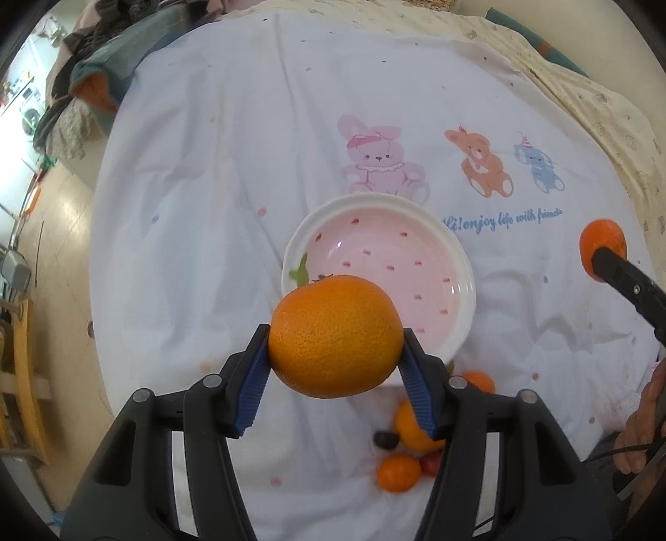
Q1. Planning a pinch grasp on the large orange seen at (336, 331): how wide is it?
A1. approximately 5.5 cm

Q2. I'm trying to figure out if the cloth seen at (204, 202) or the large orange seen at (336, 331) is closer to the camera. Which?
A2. the large orange

